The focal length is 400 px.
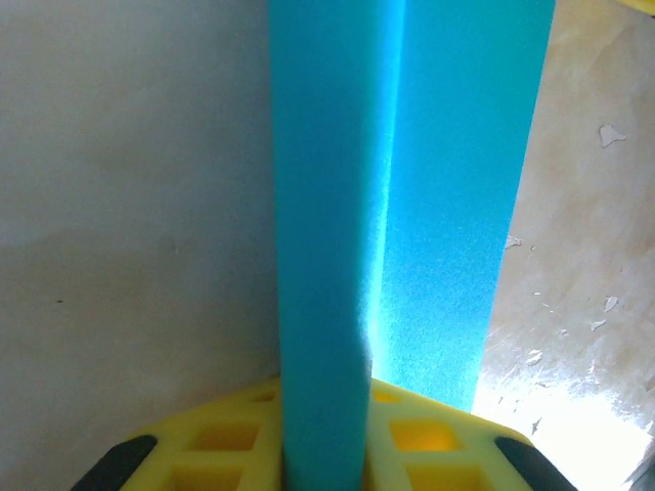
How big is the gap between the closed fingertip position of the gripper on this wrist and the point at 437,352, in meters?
0.035

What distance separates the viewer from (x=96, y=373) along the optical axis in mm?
70

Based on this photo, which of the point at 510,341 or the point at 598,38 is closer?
the point at 598,38

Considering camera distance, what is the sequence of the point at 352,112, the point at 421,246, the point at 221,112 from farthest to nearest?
1. the point at 421,246
2. the point at 221,112
3. the point at 352,112

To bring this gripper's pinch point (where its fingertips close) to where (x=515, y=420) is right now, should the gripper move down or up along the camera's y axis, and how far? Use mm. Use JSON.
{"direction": "down", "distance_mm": 31}

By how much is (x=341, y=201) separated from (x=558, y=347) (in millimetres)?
141

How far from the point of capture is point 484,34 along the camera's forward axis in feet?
0.285

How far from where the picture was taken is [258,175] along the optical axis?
0.074 meters

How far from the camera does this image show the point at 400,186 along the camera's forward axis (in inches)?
3.43

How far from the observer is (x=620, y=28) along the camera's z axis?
114 millimetres

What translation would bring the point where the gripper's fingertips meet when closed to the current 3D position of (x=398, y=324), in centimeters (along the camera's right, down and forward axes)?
(1.8, -1.6, 0.5)

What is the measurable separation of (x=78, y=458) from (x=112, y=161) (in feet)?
0.179

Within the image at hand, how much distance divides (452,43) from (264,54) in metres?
0.041

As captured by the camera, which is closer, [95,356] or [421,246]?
[95,356]

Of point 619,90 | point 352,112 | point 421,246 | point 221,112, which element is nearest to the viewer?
point 352,112

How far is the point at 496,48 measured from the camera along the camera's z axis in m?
0.090

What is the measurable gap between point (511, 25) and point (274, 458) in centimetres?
10.1

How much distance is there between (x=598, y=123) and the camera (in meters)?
0.122

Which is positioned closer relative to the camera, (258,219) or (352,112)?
(352,112)

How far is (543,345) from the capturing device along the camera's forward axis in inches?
5.68

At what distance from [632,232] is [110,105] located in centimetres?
17.9

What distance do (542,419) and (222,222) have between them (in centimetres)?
15.8

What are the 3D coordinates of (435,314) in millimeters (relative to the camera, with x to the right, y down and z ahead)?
(30, 17, 105)

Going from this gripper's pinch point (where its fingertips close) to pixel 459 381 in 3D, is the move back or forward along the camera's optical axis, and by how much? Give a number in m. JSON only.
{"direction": "forward", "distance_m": 0.026}

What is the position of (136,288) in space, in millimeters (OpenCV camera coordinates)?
(-32, 7, 69)

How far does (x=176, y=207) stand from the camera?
6.9 cm

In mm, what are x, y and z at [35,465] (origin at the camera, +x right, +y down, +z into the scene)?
(-50, 38, 70)
